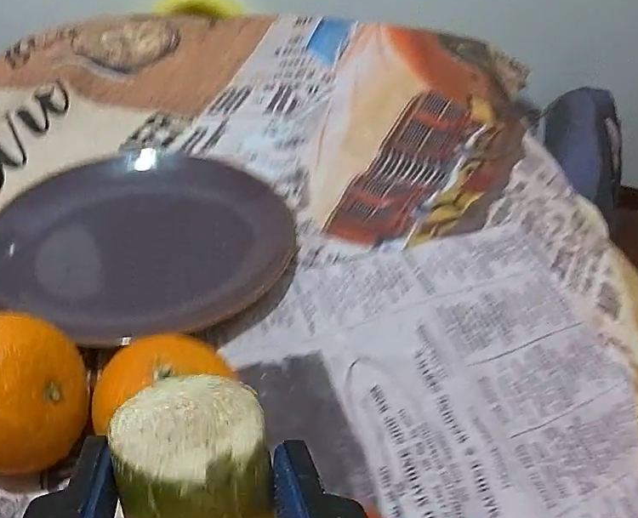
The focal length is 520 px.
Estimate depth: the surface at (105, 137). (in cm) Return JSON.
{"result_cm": 43.5}
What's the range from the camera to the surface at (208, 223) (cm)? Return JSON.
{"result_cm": 32.4}
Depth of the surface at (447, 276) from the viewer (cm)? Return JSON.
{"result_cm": 30.8}
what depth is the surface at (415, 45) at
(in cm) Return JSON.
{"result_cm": 57.0}
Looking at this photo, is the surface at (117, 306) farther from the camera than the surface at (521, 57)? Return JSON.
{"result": false}
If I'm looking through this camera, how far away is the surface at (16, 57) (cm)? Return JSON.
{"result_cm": 53.2}
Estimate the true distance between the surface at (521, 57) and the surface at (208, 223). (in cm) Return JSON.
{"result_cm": 133.0}
